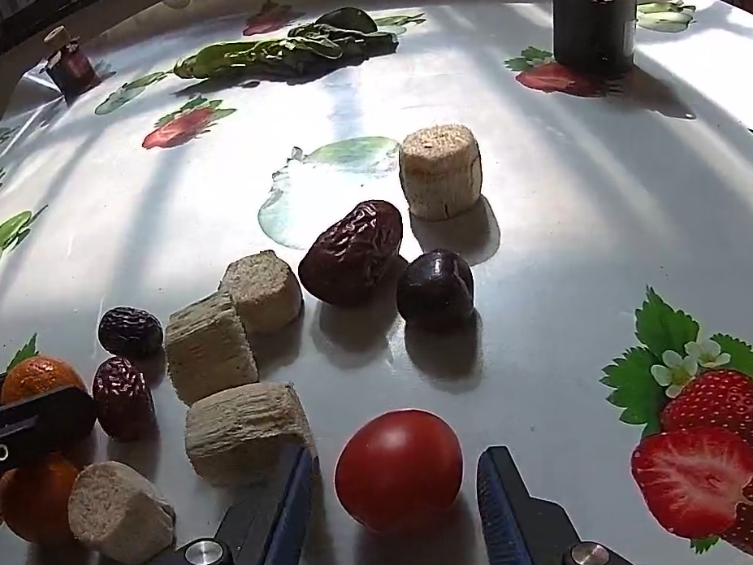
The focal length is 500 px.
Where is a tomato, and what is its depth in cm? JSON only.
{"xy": [400, 465], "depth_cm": 10.7}
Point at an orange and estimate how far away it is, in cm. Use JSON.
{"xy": [35, 491], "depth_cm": 11.8}
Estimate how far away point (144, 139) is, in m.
0.32
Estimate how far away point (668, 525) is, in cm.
10.7
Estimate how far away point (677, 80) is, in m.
0.26
